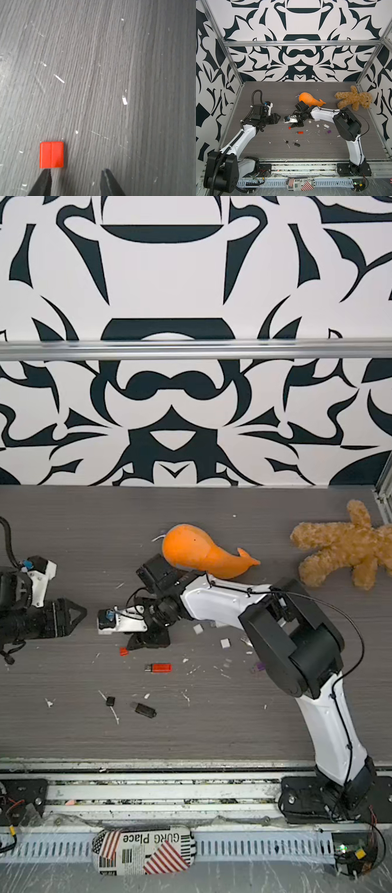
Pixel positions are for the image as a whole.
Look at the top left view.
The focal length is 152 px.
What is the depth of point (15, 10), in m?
0.134
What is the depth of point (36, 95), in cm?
12.2
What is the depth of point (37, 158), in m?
0.113
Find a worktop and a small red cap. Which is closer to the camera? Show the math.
Worktop: at (175, 69), depth: about 13.9 cm
Small red cap: at (51, 155), depth: about 11.0 cm
Compare the depths: 11.0 < 13.9
Answer: small red cap
